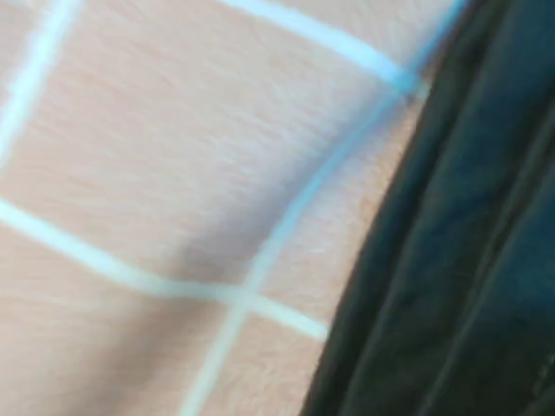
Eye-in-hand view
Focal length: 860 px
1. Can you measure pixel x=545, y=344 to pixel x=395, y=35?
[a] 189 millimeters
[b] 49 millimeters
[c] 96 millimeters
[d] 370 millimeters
[b]
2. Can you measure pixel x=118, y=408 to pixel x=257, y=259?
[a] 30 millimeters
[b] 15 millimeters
[a]
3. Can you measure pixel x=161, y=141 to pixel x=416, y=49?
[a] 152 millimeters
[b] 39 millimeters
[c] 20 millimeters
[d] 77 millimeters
[b]
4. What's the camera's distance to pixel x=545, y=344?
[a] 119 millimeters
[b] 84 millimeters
[a]
